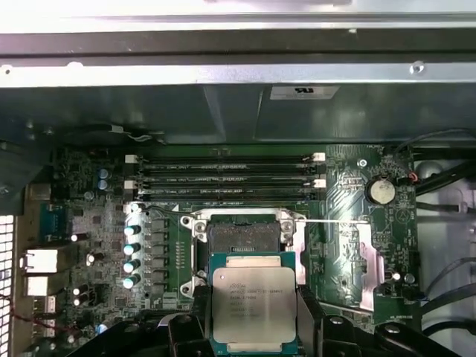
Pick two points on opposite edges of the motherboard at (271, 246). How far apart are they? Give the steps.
Actual size: about 28.3 cm
Edges: (58, 251), (417, 243)
Size in the image = sqrt((417 - 58)^2 + (251 - 243)^2) = 359 px
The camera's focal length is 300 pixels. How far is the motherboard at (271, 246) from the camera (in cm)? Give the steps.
Distance = focal length * actual size / size in the image = 300 * 28.3 / 359 = 23.6 cm
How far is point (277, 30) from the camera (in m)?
0.098
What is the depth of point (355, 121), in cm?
18.6
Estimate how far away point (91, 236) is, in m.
0.243
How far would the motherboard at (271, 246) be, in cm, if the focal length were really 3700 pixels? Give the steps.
Distance = focal length * actual size / size in the image = 3700 * 28.3 / 359 = 291.7 cm
